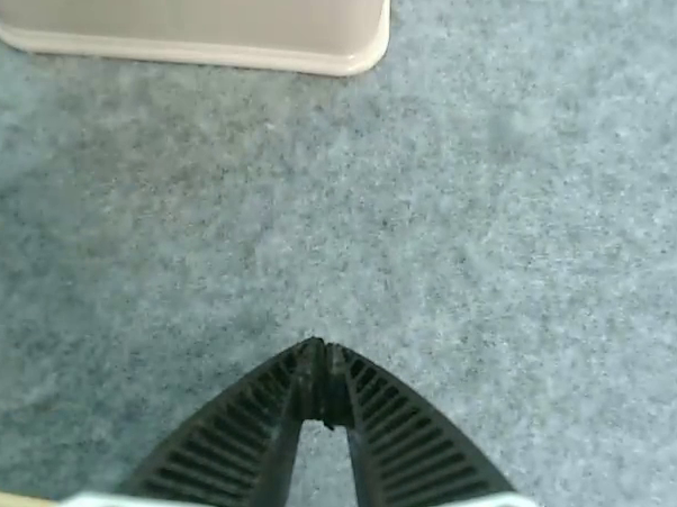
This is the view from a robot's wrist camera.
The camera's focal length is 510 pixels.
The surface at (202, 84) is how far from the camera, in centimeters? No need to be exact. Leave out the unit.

18

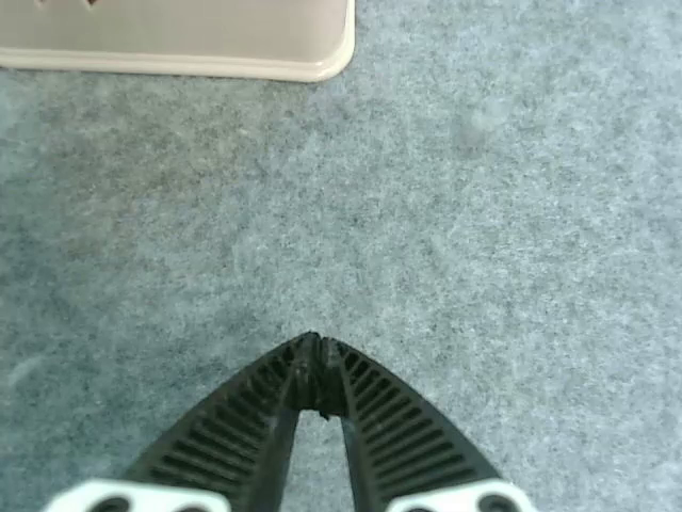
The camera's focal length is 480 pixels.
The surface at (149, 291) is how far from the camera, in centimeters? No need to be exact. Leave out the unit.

15

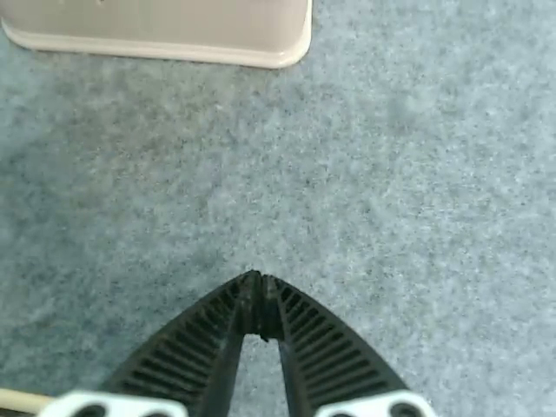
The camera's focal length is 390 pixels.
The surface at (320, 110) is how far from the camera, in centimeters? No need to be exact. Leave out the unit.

18

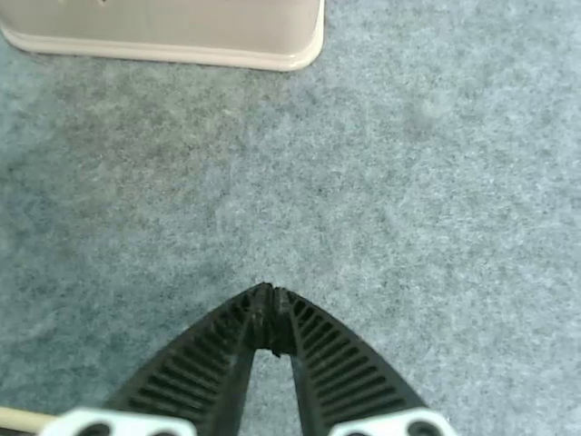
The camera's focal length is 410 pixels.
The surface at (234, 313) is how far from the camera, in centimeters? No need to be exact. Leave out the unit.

11

